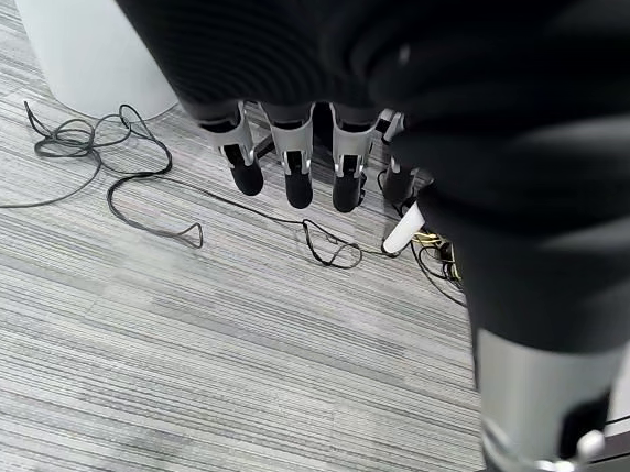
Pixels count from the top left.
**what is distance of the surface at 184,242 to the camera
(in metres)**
0.693

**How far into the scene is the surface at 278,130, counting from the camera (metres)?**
0.137

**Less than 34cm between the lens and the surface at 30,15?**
no

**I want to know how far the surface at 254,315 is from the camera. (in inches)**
25.0

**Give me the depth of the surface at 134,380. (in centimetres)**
49.7

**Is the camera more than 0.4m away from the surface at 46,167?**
yes

